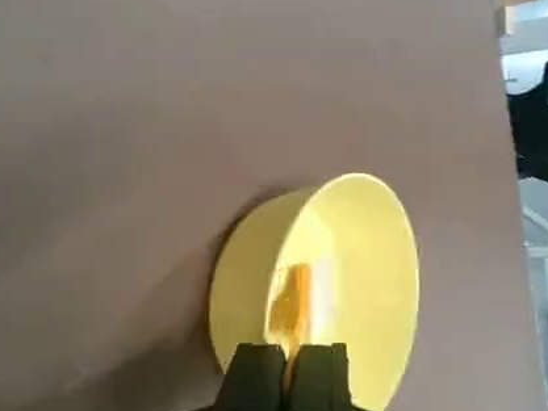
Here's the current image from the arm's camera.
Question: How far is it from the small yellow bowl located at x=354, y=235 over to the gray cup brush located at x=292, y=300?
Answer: 4.9 cm

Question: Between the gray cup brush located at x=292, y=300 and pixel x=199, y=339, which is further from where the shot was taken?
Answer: the gray cup brush located at x=292, y=300

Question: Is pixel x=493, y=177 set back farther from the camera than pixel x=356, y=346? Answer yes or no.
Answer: yes

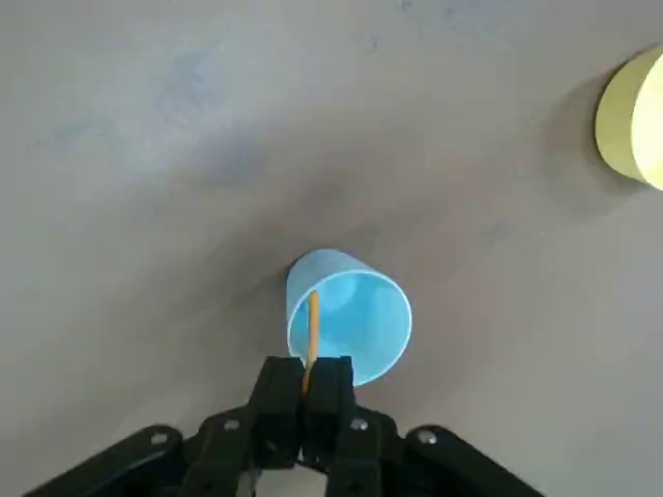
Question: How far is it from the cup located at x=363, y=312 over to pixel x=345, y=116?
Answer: 14.0 cm

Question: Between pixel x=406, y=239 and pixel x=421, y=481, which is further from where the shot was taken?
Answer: pixel x=406, y=239

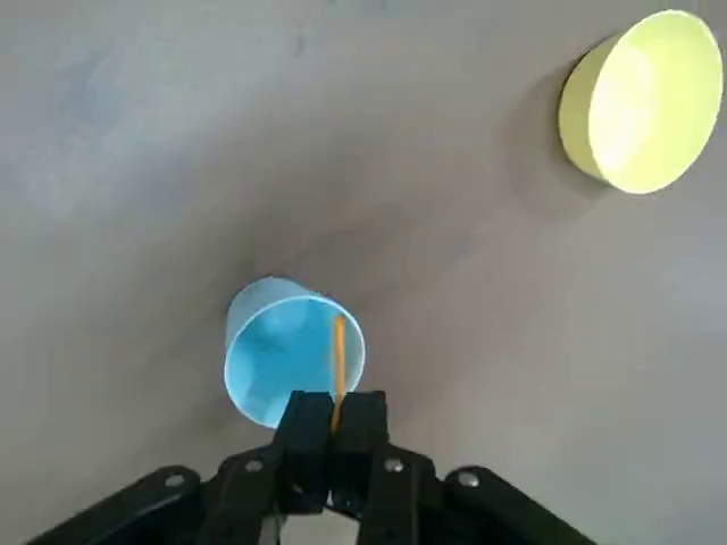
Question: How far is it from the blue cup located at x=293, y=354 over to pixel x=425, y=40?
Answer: 22.7 cm

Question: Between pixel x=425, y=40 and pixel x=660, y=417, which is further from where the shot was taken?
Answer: pixel x=660, y=417

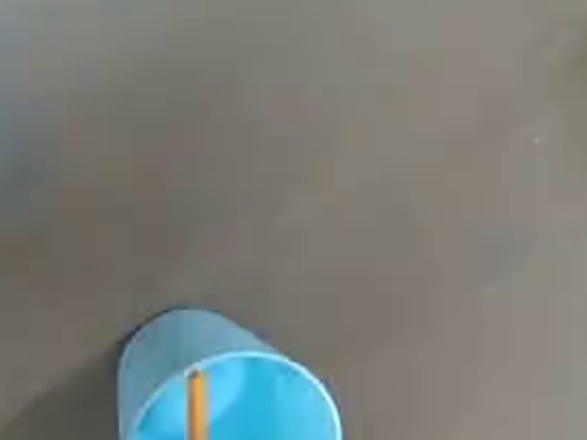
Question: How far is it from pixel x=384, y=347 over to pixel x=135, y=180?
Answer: 13.8 cm

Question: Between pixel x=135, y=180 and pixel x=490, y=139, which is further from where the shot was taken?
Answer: pixel x=490, y=139

